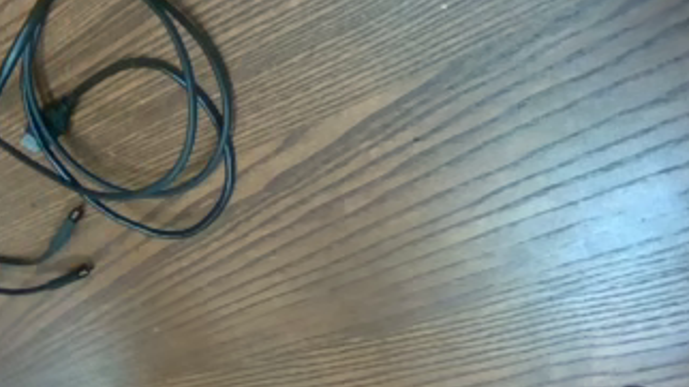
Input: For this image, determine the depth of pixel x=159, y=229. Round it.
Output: 15 inches.
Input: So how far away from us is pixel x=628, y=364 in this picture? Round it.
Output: 13 inches.
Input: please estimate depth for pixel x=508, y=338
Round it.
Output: 14 inches.
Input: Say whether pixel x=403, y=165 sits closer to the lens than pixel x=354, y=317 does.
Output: Yes.
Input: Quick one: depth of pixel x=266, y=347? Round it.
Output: 16 inches.
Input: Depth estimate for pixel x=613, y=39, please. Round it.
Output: 10 inches.
